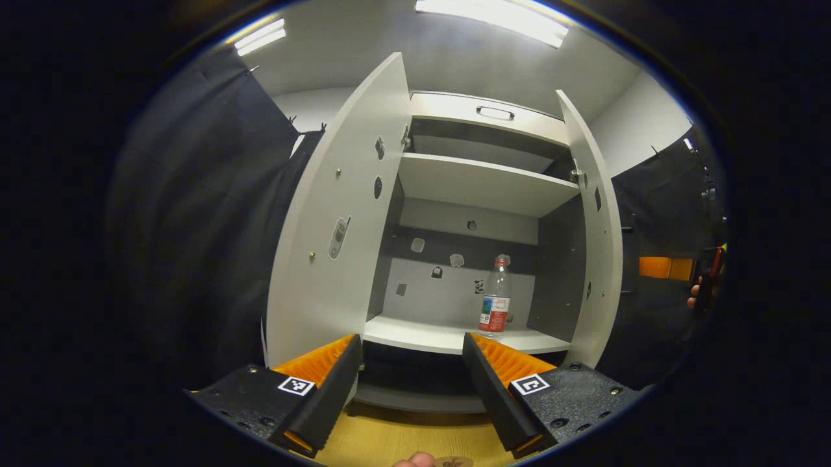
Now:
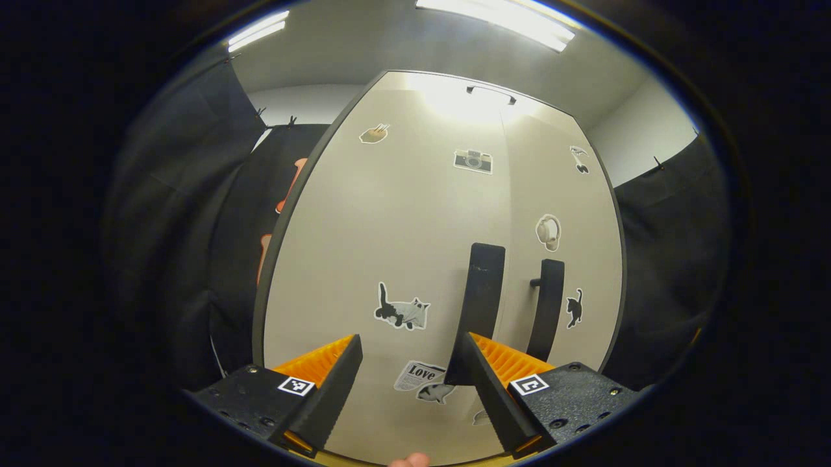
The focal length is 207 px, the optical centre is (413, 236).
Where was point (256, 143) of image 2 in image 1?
[293, 148]
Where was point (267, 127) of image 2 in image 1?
[300, 133]
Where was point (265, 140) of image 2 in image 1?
[301, 146]
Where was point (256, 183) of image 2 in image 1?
hidden
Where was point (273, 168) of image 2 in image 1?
hidden
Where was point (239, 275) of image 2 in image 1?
hidden
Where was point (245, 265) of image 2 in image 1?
hidden
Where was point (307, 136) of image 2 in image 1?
hidden
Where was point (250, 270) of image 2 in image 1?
hidden
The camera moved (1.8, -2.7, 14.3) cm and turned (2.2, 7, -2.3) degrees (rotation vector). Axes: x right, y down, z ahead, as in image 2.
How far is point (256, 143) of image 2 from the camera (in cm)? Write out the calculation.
Match in image 1: (293, 148)
Lens distortion: too large to triangulate
Depth ≈ 71.0 cm
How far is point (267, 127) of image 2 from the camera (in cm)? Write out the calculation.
Match in image 1: (300, 133)
Lens distortion: too large to triangulate
Depth ≈ 76.3 cm
